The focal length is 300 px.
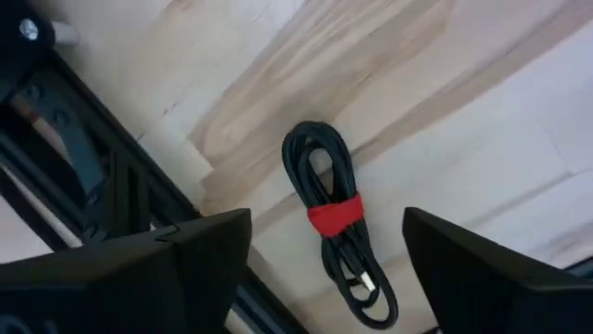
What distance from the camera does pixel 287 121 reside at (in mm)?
190

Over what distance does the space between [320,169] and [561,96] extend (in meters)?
0.144

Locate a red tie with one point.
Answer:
[331, 215]

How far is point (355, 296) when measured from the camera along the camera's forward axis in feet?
0.740

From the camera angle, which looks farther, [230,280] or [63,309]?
[230,280]

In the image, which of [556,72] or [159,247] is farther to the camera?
[556,72]

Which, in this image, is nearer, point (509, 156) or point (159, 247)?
point (159, 247)

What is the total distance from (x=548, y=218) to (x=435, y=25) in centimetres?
14.2

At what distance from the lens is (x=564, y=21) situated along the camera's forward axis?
15.6 centimetres

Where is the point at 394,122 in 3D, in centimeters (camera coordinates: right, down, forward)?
(5.8, -2.9, 18.3)

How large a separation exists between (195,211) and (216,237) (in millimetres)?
145

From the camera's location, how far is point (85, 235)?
6.34 inches

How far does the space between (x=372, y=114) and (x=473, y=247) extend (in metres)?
0.122

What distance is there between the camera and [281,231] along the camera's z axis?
0.711ft

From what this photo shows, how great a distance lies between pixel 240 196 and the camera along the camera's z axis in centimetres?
21.1

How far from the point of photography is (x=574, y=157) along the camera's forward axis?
0.178m

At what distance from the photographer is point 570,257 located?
0.198 m

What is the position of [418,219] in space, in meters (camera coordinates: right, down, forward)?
(0.037, 0.015, 0.093)
